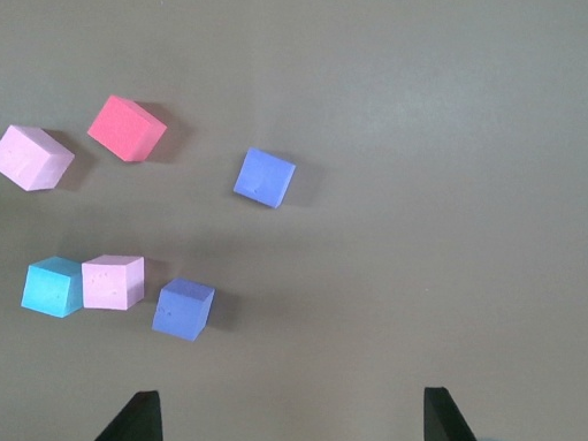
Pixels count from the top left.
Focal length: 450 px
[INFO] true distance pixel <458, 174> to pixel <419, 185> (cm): 6
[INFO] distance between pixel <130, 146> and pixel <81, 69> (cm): 15
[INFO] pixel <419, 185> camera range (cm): 62
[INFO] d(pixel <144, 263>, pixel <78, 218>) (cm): 11
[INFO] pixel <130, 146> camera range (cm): 58
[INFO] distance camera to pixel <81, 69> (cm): 64
